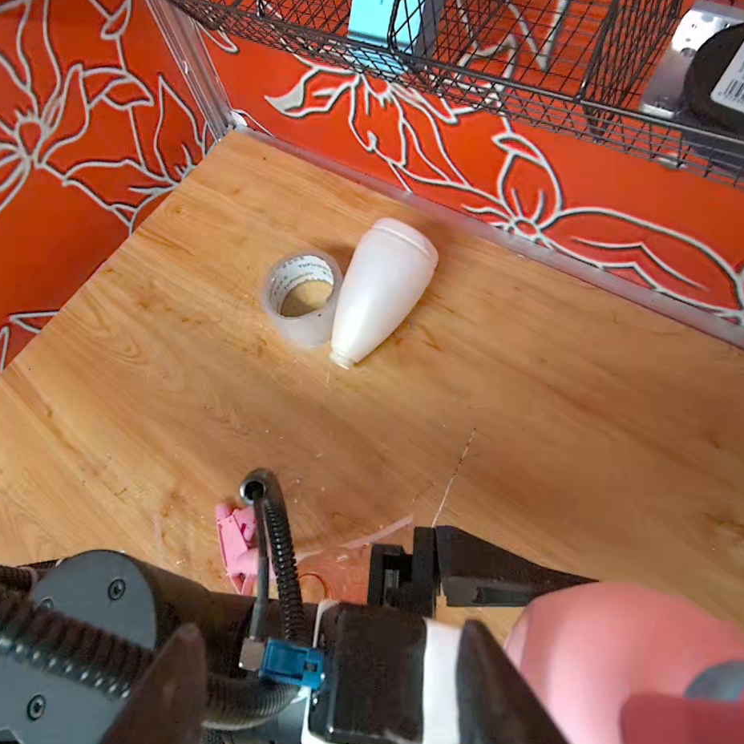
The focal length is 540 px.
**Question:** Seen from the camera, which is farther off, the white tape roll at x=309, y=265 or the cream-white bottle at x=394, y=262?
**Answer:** Between the white tape roll at x=309, y=265 and the cream-white bottle at x=394, y=262, the object deeper in the scene is the white tape roll.

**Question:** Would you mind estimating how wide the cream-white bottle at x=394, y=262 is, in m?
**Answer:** The cream-white bottle at x=394, y=262 has a width of 0.072 m.

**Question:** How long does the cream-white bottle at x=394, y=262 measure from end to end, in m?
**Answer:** End to end, the cream-white bottle at x=394, y=262 spans about 0.146 m.

